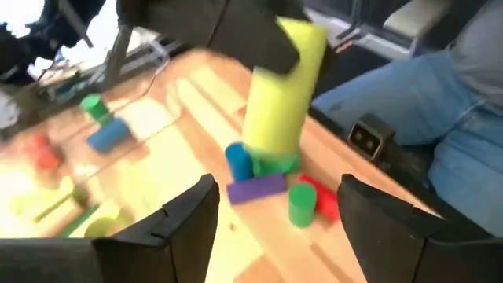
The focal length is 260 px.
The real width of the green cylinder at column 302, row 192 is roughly 2.5 centimeters.
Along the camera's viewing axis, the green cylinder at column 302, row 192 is 26.6 centimeters out.
